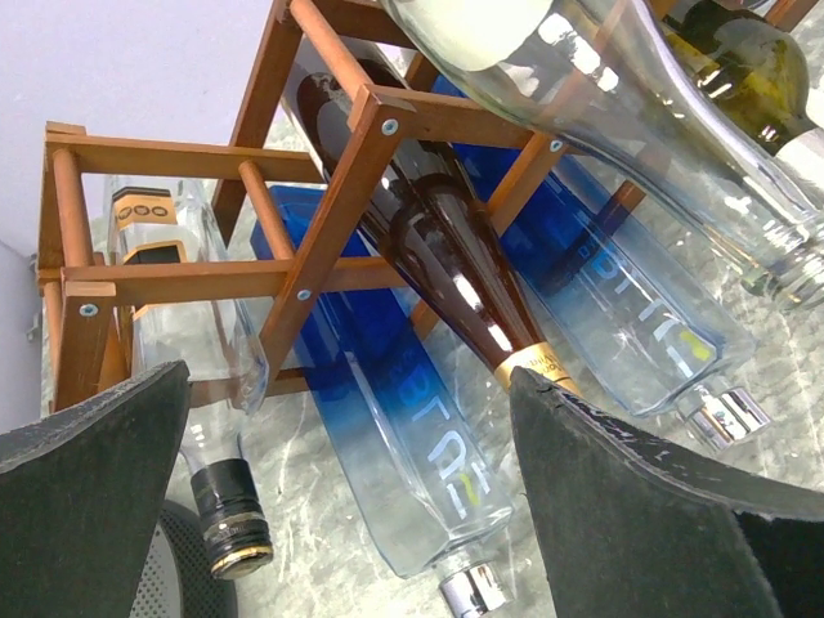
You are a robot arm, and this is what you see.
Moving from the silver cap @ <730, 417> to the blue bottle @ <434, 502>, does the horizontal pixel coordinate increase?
No.
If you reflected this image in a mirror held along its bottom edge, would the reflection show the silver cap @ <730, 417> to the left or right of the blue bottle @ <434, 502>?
Right.
